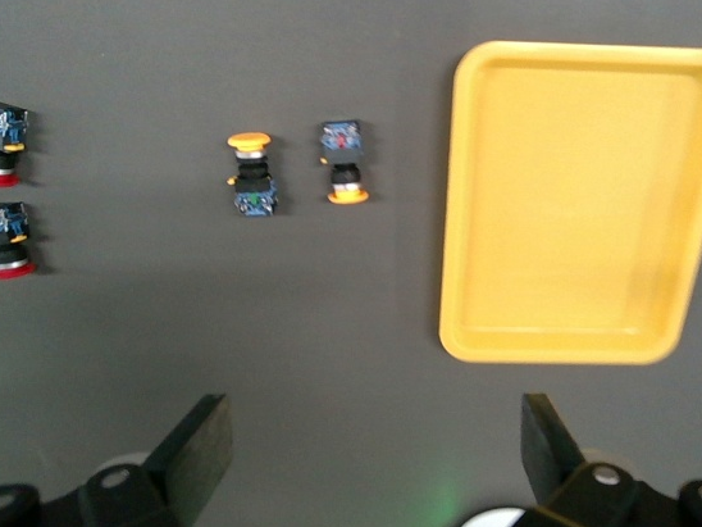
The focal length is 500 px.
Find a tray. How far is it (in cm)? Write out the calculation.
Location: (575, 349)
Edge pixels: (582, 363), (600, 45)
Size in pixels = √((600 - 582)² + (363 - 45)²) = 319 px
Actual size ≈ 33.7 cm
Distance = focal length × actual size / size in pixels = 500 × 33.7 / 319 = 52.8 cm
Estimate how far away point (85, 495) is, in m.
0.10
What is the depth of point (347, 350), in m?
0.58
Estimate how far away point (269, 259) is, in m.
0.54
